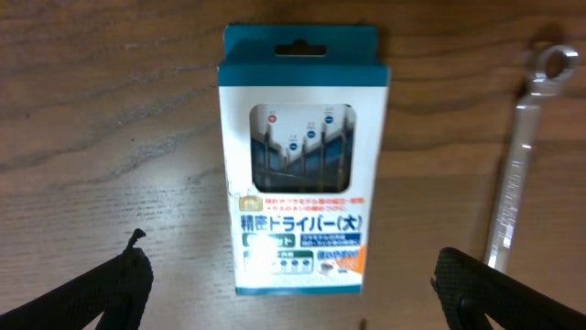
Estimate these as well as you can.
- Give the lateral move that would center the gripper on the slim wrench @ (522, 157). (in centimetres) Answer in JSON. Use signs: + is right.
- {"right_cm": 13.5}
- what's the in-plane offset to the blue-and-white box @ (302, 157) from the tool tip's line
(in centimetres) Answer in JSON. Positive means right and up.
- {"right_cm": 0.6, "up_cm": 1.3}
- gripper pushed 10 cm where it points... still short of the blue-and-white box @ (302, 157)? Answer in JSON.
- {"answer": false}
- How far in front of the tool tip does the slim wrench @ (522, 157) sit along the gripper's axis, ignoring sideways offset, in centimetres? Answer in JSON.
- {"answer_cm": 8.7}
